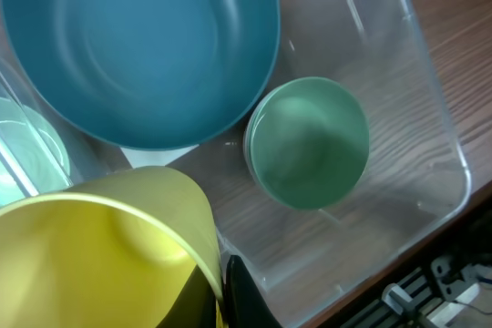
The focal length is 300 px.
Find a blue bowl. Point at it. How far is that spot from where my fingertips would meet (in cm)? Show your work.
Where the fingertips would meet: at (221, 269), depth ≈ 9.5 cm
Blue bowl: at (148, 68), depth ≈ 28.9 cm
Ahead = object depth - fingertip depth = 28.9 - 9.5 = 19.4 cm
Right of the fingertips ≈ -7.3 cm
Down from the fingertips ≈ -12.8 cm
Distance = √(ahead² + right² + down²) = √(19.4² + (-7.3)² + (-12.8)²) = 24.4 cm
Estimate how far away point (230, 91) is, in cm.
28.4
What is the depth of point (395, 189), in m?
0.369
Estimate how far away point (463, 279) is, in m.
0.375
